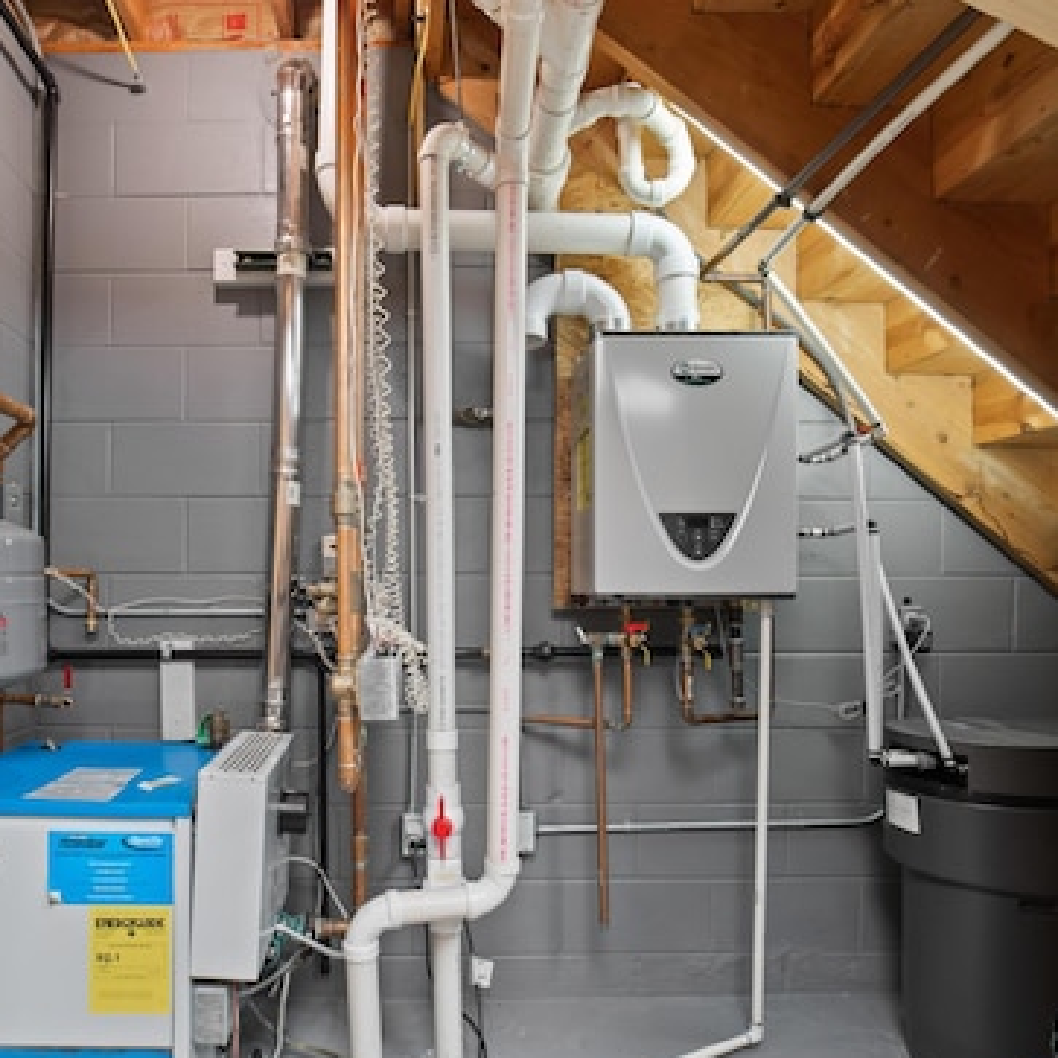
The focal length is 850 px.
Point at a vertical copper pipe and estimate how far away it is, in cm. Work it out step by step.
Pixel: (598, 782)
Endpoints: (596, 645), (604, 925)
Apparent size = √((604 - 596)² + (925 - 645)²) = 280 px
True size ≈ 68.7 cm
Distance from the camera = focal length × true size / apparent size = 850 × 68.7 / 280 = 208.6 cm
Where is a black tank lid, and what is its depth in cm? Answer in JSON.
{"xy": [1001, 753], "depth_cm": 174.0}
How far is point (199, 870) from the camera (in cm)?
154.5
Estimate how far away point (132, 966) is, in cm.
152.5
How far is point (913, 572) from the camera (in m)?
2.208
